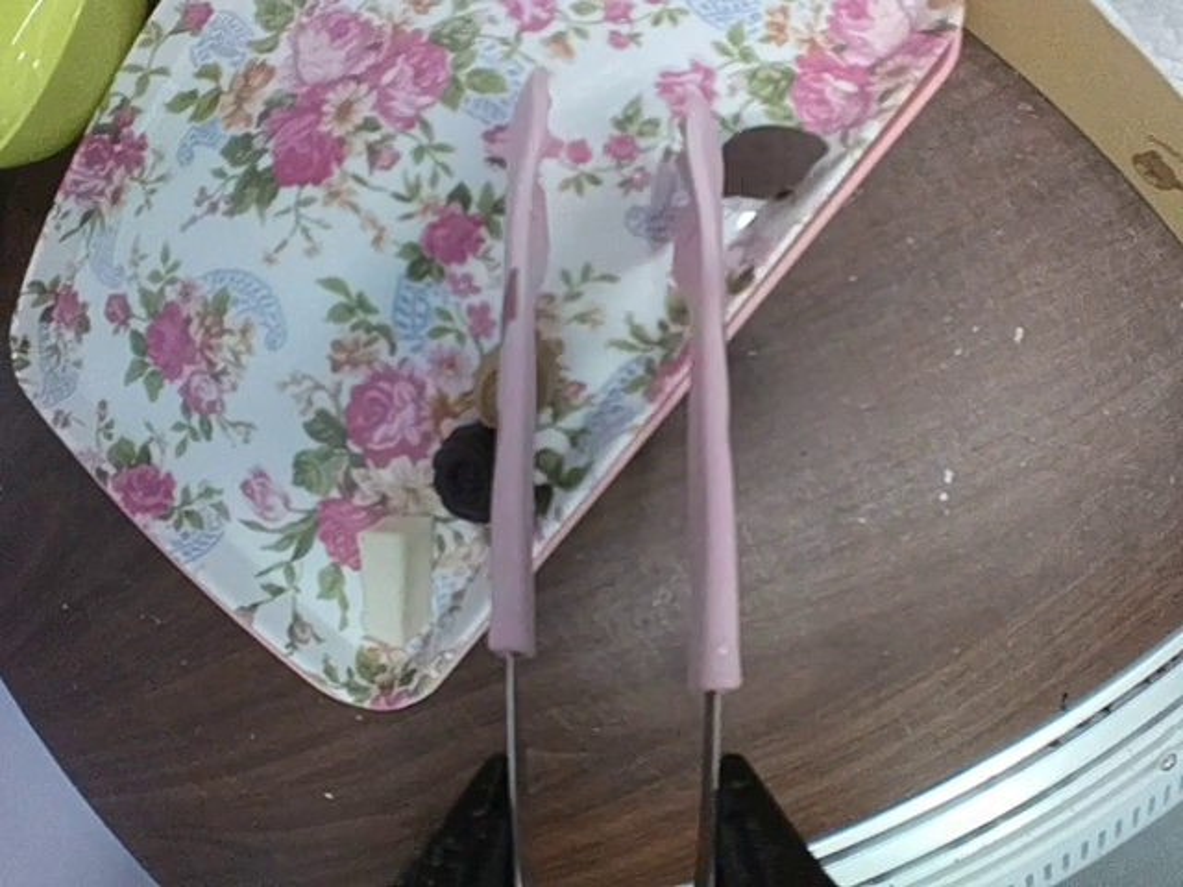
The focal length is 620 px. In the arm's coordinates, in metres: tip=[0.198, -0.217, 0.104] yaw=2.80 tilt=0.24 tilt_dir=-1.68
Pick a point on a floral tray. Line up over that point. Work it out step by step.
Floral tray: pixel (256, 328)
Where the gripper would land: (631, 575)
Offset right in the picture ≈ -0.117 m
Offset up in the picture ≈ 0.077 m
Picture right, in the arm's axes = (cos(yaw), sin(yaw)) = (cos(2.80), sin(2.80)) = (-0.942, 0.335)
Picture up, in the arm's axes = (-sin(yaw), cos(yaw)) = (-0.335, -0.942)
Move = offset right × picture right + offset up × picture up = -0.117 × (-0.942, 0.335) + 0.077 × (-0.335, -0.942) = (0.084, -0.112) m
Target = tip + move = (0.198, -0.217) + (0.084, -0.112) = (0.282, -0.329) m
Distance to move = √(0.084² + (-0.112)²) = 0.140 m
Lined up before moving (within 0.02 m)? 0.140 ≥ 0.02, so no
